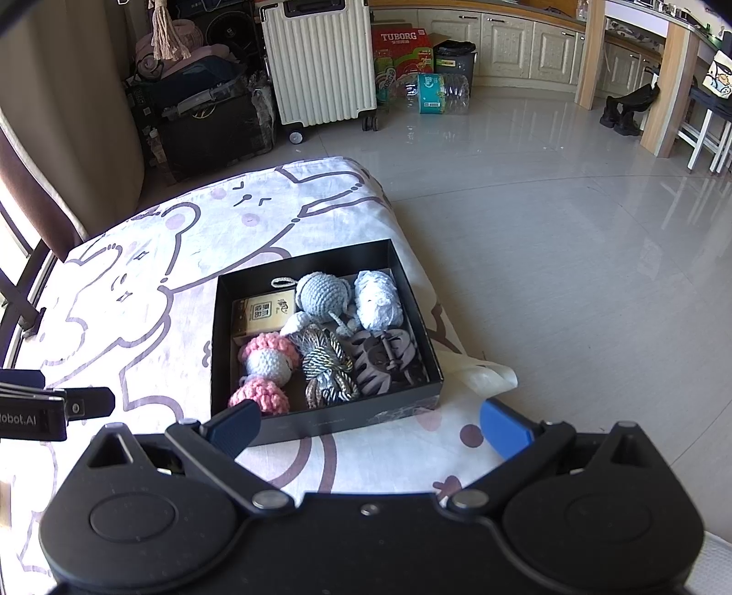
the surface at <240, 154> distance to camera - 39.2 inches.
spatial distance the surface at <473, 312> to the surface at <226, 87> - 40.5 inches.
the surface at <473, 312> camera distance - 23.2 inches.
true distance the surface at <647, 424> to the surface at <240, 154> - 51.6 inches.
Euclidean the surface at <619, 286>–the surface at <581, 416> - 13.5 inches.
